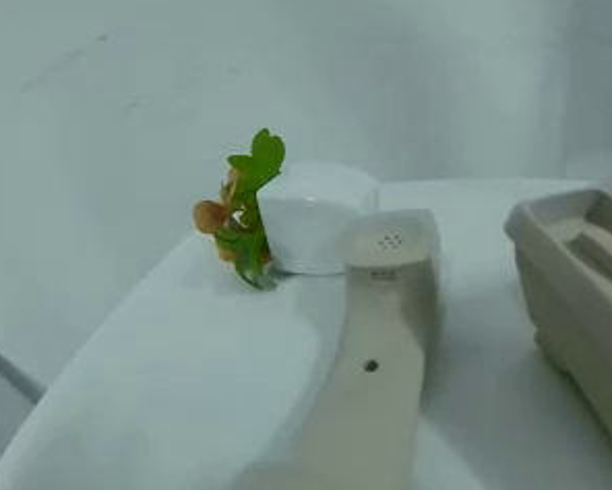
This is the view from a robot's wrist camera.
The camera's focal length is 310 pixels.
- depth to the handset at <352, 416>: 8.8 cm
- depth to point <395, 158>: 59.6 cm
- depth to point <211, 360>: 18.2 cm
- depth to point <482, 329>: 14.5 cm
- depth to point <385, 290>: 12.8 cm
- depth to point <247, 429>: 13.1 cm
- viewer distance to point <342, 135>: 56.1 cm
